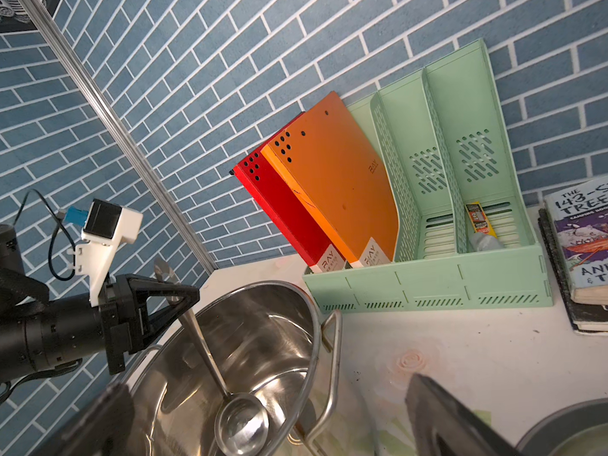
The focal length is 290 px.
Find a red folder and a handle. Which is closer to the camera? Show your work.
Red folder: pixel (261, 180), depth ≈ 46.6 cm
Handle: pixel (333, 347), depth ≈ 25.9 cm
Depths: 25.9 < 46.6
Closer: handle
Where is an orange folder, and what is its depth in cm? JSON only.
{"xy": [327, 163], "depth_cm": 46.4}
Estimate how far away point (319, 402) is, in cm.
23.1
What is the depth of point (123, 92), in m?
0.85
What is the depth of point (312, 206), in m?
0.43
